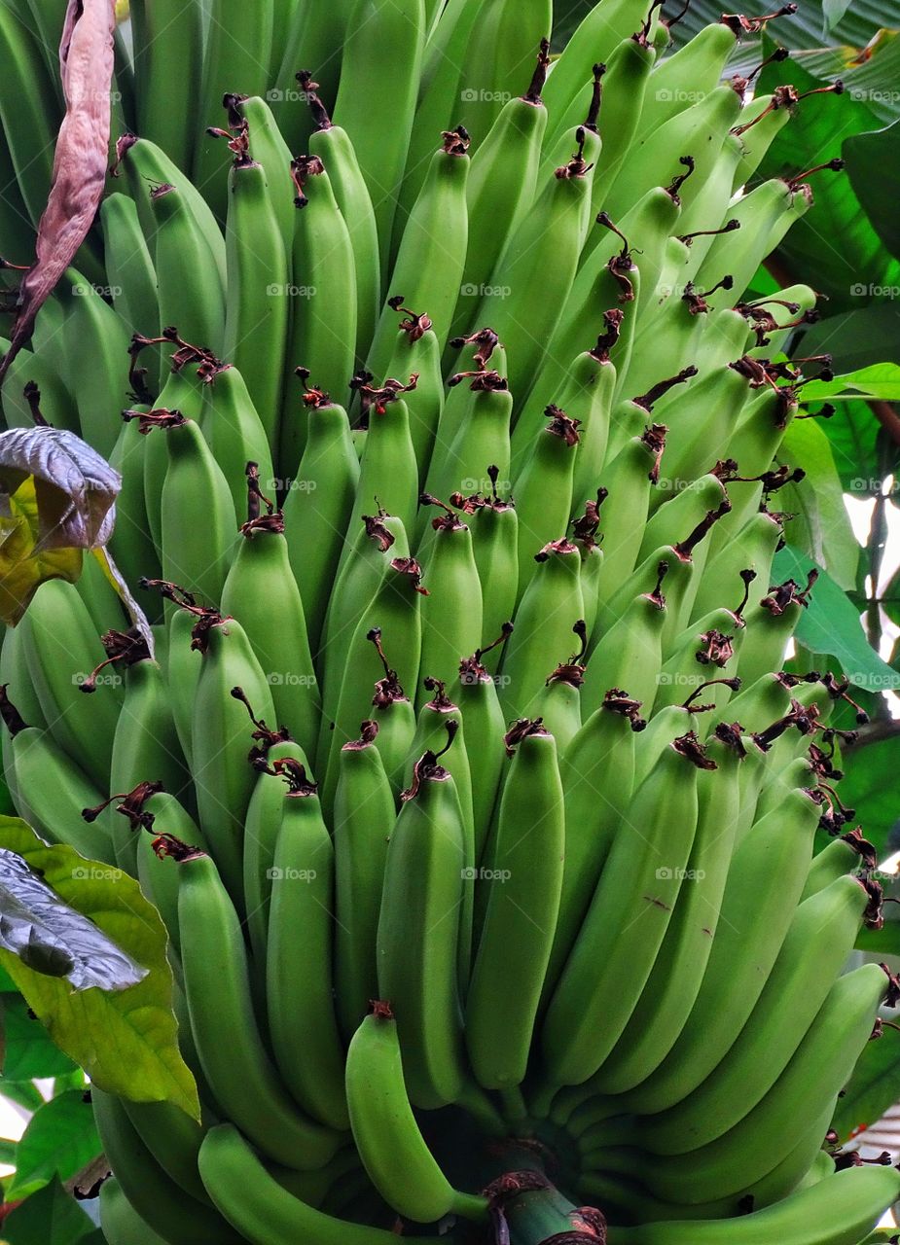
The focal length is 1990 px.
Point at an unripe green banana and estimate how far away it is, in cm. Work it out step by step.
Location: (306, 956)
Endpoints: (295, 763), (315, 1119)
Size in pixels = √((315 - 295)² + (1119 - 763)²) = 357 px
Physical size ≈ 16.5 cm
Depth = focal length × physical size / size in pixels = 1990 × 16.5 / 357 = 92.0 cm
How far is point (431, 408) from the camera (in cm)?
105.0
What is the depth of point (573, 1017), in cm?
91.9
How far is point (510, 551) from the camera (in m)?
0.993
